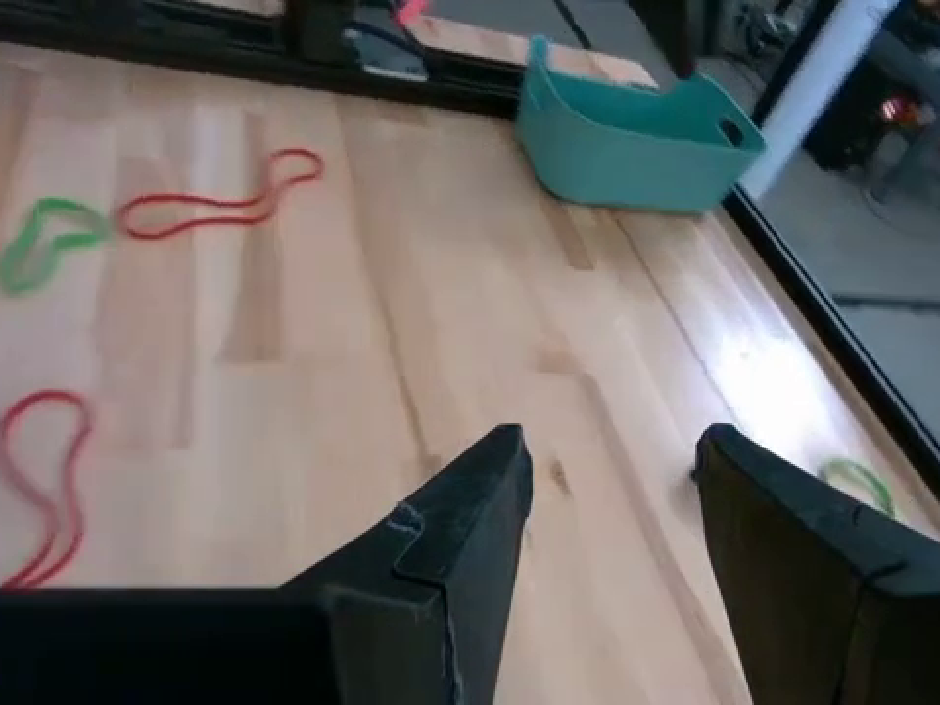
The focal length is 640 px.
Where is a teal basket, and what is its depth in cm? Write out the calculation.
Pixel: (633, 147)
Edge pixels: (519, 110), (747, 164)
Size in pixels = √((747 − 519)² + (164 − 110)²) = 234 px
Real size ≈ 19.5 cm
Distance = focal length × real size / size in pixels = 640 × 19.5 / 234 = 53.3 cm
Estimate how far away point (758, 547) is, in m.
0.082
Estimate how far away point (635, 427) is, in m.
0.387
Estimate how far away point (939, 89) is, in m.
2.834
